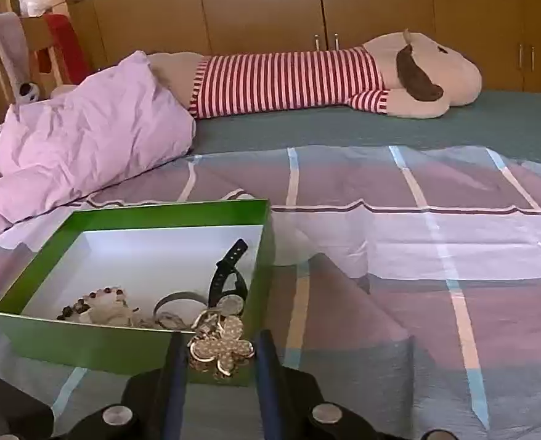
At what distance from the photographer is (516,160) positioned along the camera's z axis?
0.606 meters

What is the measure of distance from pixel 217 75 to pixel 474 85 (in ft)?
2.365

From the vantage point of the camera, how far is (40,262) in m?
0.399

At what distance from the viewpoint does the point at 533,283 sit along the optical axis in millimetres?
366

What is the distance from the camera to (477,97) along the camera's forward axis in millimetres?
1021

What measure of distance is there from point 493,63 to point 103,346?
1412 millimetres

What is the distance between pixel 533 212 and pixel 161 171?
0.677m

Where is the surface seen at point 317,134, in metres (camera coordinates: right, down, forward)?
(0.105, -0.189, 0.824)

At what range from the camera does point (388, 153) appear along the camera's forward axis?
677 mm

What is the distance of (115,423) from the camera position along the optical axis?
0.067m

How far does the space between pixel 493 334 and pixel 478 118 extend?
0.739m

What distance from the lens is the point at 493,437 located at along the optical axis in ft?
0.738

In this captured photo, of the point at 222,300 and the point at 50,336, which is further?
the point at 222,300

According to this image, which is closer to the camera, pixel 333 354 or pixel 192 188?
pixel 333 354

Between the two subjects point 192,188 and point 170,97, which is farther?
point 170,97

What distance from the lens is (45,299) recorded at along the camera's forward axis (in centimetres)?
39.4

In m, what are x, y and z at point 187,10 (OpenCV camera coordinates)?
(-0.253, -0.698, 1.095)
